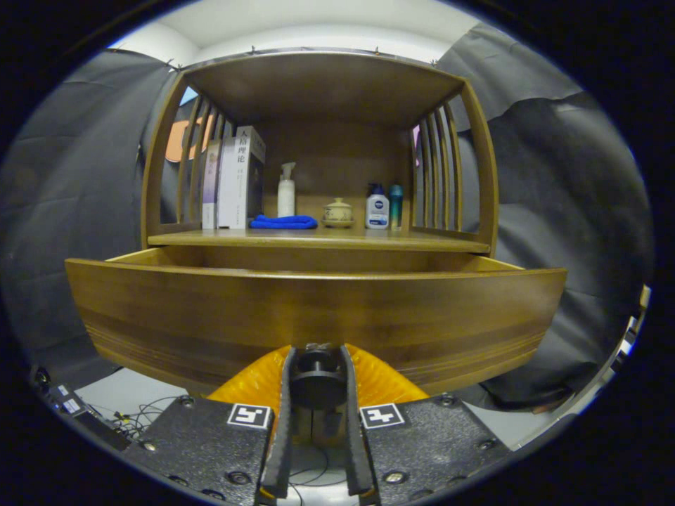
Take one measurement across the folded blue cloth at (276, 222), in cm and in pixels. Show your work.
Physical size ~ 14.6 cm
Endpoints: (249, 222), (317, 222)
Apparent size = 317 - 249 = 68 px
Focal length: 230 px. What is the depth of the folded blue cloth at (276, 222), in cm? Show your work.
Distance = focal length * physical size / apparent size = 230 * 14.6 / 68 = 49.4 cm
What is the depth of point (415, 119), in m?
0.478
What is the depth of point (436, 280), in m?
0.135
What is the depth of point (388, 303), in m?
0.136
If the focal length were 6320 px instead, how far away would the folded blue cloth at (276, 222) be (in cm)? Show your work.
Distance = focal length * physical size / apparent size = 6320 * 14.6 / 68 = 1356.9 cm
